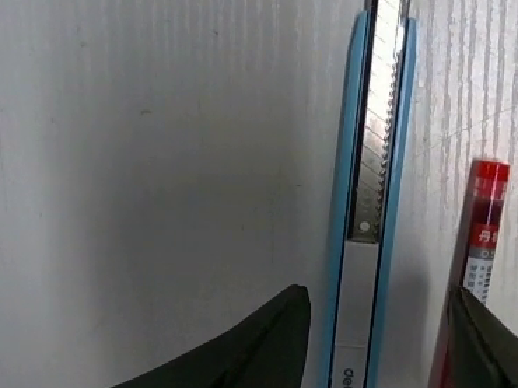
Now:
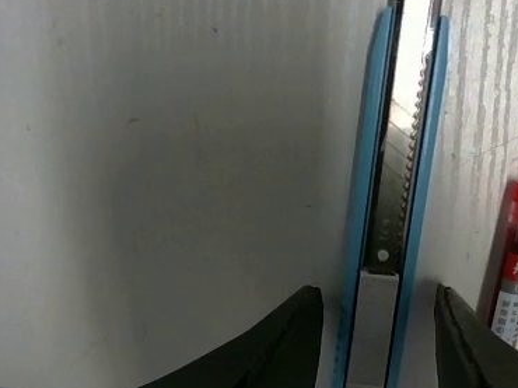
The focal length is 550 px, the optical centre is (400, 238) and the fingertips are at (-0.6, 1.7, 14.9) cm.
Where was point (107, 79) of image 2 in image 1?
[122, 76]
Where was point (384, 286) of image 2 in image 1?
[366, 253]
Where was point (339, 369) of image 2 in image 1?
[328, 329]
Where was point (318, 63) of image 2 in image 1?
[305, 60]
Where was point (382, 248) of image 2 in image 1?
[364, 220]
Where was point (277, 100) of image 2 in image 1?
[270, 92]
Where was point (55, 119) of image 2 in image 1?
[77, 112]
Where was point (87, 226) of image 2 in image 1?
[101, 208]
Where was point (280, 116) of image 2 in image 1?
[273, 107]
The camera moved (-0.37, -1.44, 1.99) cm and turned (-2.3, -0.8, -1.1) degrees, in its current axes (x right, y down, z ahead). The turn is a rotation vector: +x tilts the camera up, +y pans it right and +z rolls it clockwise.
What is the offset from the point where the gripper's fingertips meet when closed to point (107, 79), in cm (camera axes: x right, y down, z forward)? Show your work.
Same point in image 1: (122, 76)
Lens distortion: small
With the camera's turn undone = (122, 76) rotated by (2.3, 0.8, 1.1) degrees = (131, 48)
Disparity in y = 48 - 79 = -31 px
Pixels from centre = 48 - 238 = -190 px
Depth = (focal length * move down - pixels from centre * move ahead) / disparity = (550 * (-1.44) - (-190) * 1.99) / (-31) = (-792 - (-378.1)) / (-31) = -413.9 / (-31) = 13.4 cm
Right of the camera = (x - centre x) * depth / focal length = (107 - 400) * 13.4 / 550 = -7.1 cm
Down from the camera = (y - centre y) * depth / focal length = (79 - 238) * 13.4 / 550 = -3.9 cm
From the fingertips = (right, down, depth) - fingertips = (-7.1, -3.9, 13.4) - (-0.6, 1.7, 14.9) = (-6.5, -5.6, -1.5) cm
Between the fingers? no
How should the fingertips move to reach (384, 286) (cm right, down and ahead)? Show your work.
Same point in image 1: (366, 253)
Lens distortion: small
With the camera's turn undone = (366, 253) rotated by (2.3, 0.8, 1.1) degrees = (374, 230)
Disparity in y = 230 - 286 = -56 px
Pixels from centre = 230 - 238 = -8 px
Depth = (focal length * move down - pixels from centre * move ahead) / disparity = (550 * (-1.44) - (-8) * 1.99) / (-56) = (-792 - (-15.92)) / (-56) = -776.08 / (-56) = 13.9 cm
Right of the camera = (x - centre x) * depth / focal length = (384 - 400) * 13.9 / 550 = -0.4 cm
Down from the camera = (y - centre y) * depth / focal length = (286 - 238) * 13.9 / 550 = 1.2 cm
From the fingertips = (right, down, depth) - fingertips = (-0.4, 1.2, 13.9) - (-0.6, 1.7, 14.9) = (0.2, -0.5, -1.0) cm
Between the fingers? maybe
